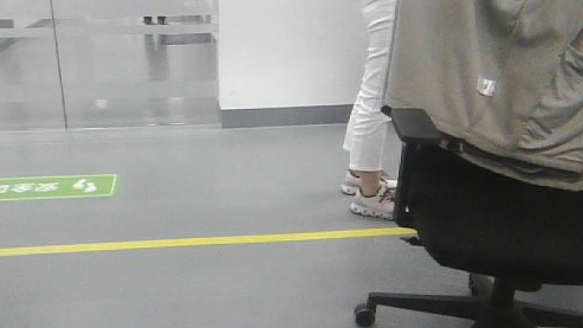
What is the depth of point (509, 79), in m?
1.330
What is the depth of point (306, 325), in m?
1.629
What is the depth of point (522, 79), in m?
1.294
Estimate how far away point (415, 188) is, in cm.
134.3
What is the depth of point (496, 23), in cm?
130.4
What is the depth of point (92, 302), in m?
1.776
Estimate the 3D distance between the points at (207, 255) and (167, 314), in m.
0.376
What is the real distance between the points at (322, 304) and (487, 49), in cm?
80.5
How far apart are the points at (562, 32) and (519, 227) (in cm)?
45.3
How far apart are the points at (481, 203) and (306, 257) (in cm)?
78.0
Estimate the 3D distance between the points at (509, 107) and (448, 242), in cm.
43.9
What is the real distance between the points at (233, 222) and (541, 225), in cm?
131.3
